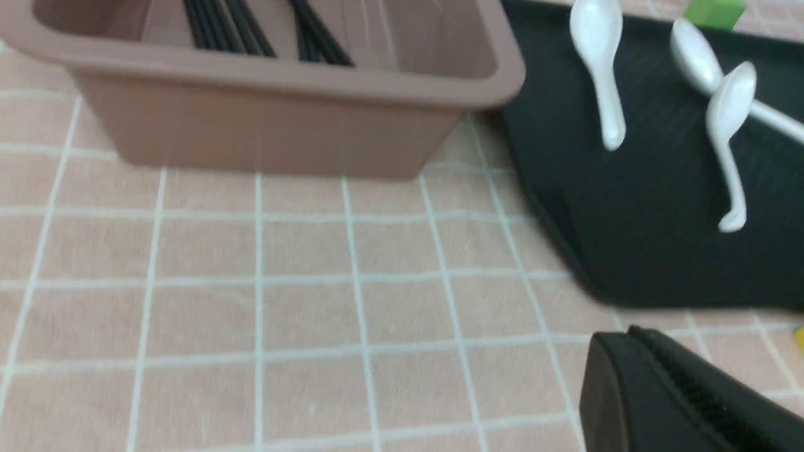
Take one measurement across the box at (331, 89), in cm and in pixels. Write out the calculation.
True size ~ 19.4 cm
Edge pixels: (78, 89), (519, 89)
Apparent size = 519 - 78 = 441 px
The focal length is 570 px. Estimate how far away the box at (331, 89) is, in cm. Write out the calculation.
Distance from the camera = focal length * true size / apparent size = 570 * 19.4 / 441 = 25.1 cm
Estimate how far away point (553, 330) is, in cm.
30.0
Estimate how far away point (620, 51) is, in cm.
49.6
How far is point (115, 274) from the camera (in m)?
0.262
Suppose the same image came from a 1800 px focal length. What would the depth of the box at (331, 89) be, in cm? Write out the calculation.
Distance from the camera = focal length * true size / apparent size = 1800 * 19.4 / 441 = 79.2 cm
